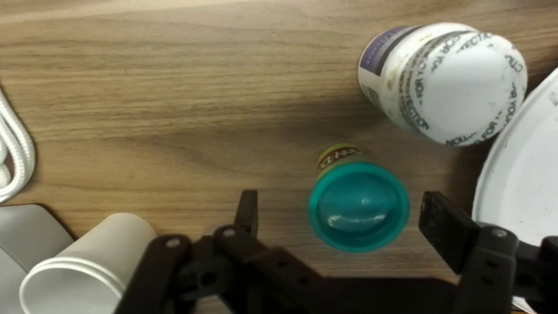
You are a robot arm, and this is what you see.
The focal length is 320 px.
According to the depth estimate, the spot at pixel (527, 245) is 11.7 cm from the camera.
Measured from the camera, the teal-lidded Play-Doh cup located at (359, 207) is 16.4 cm away.
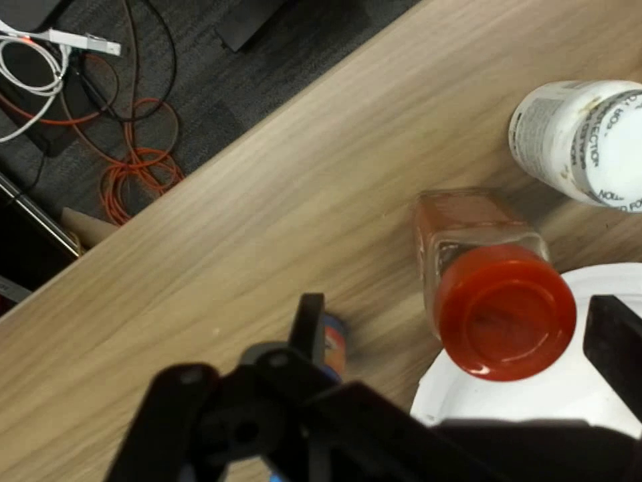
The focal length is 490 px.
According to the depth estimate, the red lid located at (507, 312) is 14.9 cm from the camera.
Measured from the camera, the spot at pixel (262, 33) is 124.5 cm away.
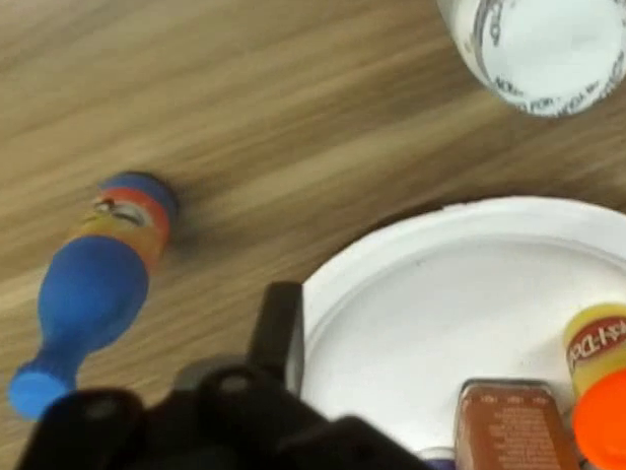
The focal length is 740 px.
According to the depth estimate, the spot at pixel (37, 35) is 27.1 cm from the camera.
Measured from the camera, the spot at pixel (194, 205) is 30.2 cm away.
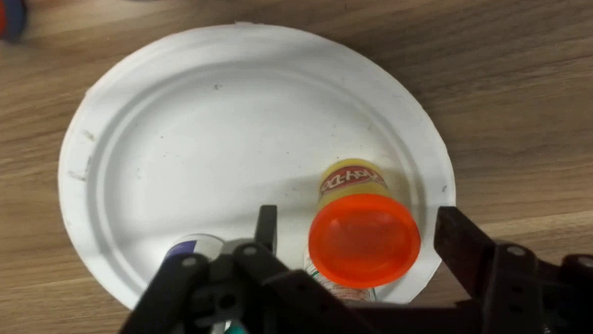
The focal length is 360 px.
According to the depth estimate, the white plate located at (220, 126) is 19.5 cm from the camera.
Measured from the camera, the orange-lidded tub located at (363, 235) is 16.3 cm away.
